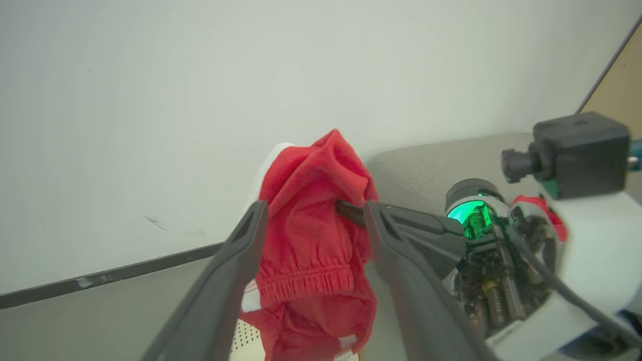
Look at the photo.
**Question:** Judging by depth only, is the spot at pixel (x=255, y=162) nearer to the viewer than the spot at pixel (x=460, y=112)? Write 1 for yes and 0 for no.
**Answer:** 1

**Question:** How far back from the lens is the spot at pixel (x=346, y=241), in centimeters? Number only.
**Answer:** 14.2

**Question:** Depth to the spot at pixel (x=147, y=160), please. I need it in centimeters. Number only.
**Answer:** 49.1

